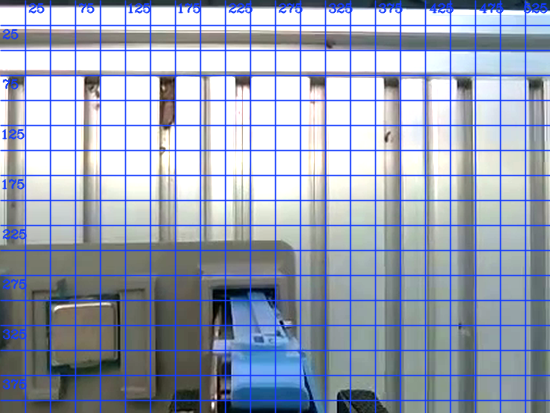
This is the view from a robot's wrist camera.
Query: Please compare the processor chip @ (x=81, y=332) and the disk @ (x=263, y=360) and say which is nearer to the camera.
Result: The disk
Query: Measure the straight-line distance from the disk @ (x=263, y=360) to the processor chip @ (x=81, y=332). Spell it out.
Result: Six inches
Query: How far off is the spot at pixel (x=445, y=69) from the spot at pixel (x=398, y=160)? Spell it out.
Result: Two inches
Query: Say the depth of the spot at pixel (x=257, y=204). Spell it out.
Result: Eleven inches
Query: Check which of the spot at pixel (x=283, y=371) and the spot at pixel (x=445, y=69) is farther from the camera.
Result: The spot at pixel (x=445, y=69)
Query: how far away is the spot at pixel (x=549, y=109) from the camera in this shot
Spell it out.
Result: Twelve inches
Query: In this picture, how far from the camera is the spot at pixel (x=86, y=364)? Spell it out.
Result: Ten inches
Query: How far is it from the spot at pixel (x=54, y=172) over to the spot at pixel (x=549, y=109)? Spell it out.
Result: Eleven inches
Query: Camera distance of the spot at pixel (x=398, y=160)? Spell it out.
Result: Eleven inches
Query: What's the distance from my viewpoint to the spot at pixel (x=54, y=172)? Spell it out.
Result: Ten inches
